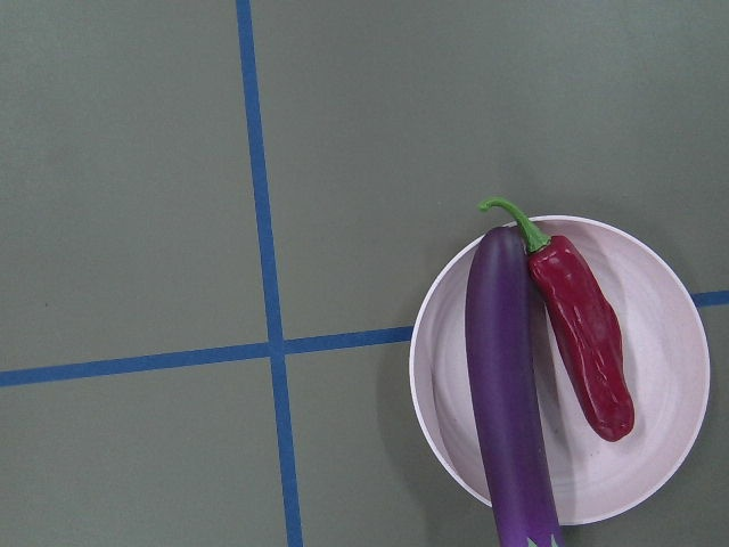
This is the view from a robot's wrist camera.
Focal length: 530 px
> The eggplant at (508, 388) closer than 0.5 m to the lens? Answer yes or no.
yes
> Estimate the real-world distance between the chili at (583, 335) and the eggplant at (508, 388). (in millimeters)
Best guess: 69 mm.
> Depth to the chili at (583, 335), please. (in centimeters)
Estimated at 34.2 cm.
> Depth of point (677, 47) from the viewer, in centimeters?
39.7 cm.
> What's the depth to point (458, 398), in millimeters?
Depth: 366 mm.
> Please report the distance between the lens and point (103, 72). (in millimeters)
About 377 mm.
